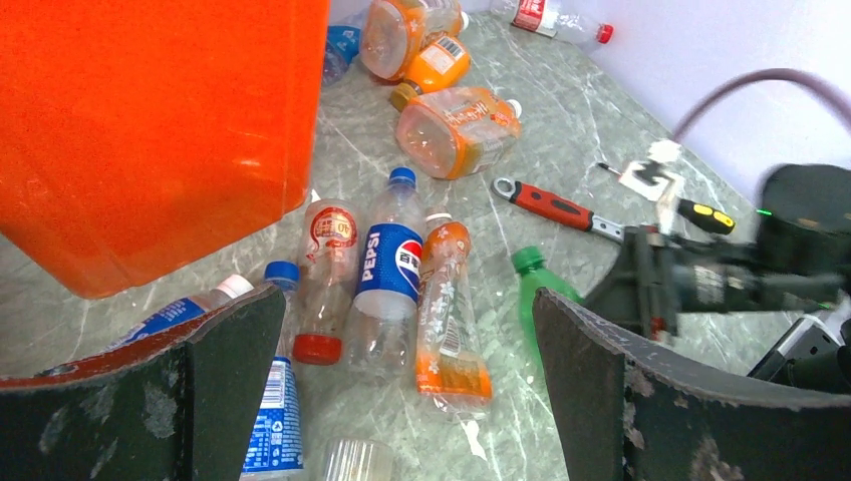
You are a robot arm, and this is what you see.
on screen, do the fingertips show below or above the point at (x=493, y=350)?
above
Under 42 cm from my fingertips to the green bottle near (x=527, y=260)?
yep
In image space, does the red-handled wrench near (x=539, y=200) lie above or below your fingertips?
above
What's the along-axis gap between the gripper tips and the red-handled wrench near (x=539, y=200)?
30.5 cm
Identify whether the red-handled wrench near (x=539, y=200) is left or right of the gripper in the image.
right
